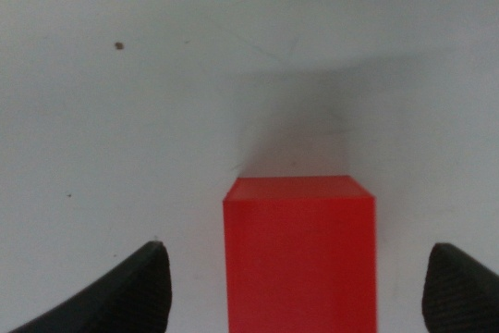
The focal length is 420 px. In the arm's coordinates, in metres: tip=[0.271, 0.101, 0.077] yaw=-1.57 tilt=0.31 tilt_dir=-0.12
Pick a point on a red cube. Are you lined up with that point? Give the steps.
Red cube: at (301, 252)
Spot straight below the gripper: (290, 272)
Gap right in the image ≈ 0.004 m
Gap up in the image ≈ 0.006 m
Image right, in the arm's axes = (cos(yaw), sin(yaw)) = (cos(-1.57), sin(-1.57)) = (0.001, -1.000)
Image up, in the arm's axes = (-sin(yaw), cos(yaw)) = (1.000, 0.001)
Move = gap right × image right + gap up × image up = 0.004 × (0.001, -1.000) + 0.006 × (1.000, 0.001) = (0.006, -0.004) m
Target = tip + move = (0.271, 0.101) + (0.006, -0.004) = (0.277, 0.097) m
Distance to move = √(0.006² + (-0.004)²) = 0.007 m
Lined up (within 0.02 m)? 0.007 < 0.02, so yes
